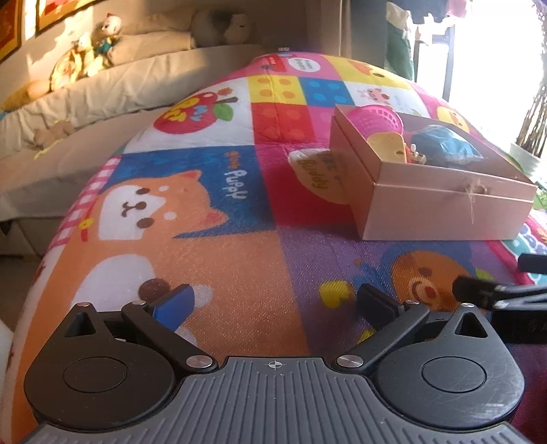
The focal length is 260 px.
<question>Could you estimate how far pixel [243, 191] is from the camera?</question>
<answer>257 mm.</answer>
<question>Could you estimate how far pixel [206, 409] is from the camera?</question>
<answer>43 mm.</answer>
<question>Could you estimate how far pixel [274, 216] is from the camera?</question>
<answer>223 mm.</answer>
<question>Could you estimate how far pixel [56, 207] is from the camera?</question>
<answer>648 mm.</answer>
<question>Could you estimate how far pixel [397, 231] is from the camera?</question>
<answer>186 mm.</answer>
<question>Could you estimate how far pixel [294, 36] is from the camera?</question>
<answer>1010 mm.</answer>
